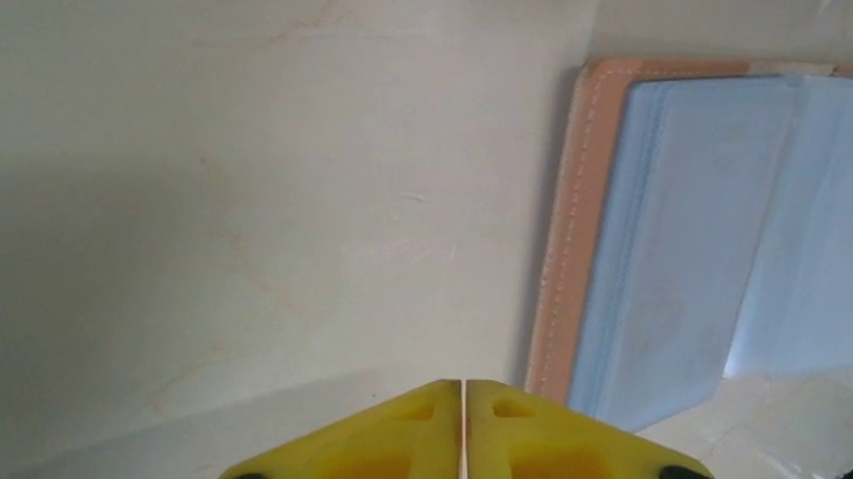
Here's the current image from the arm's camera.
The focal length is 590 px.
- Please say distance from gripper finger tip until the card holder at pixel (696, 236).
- I estimate 8.1 centimeters.
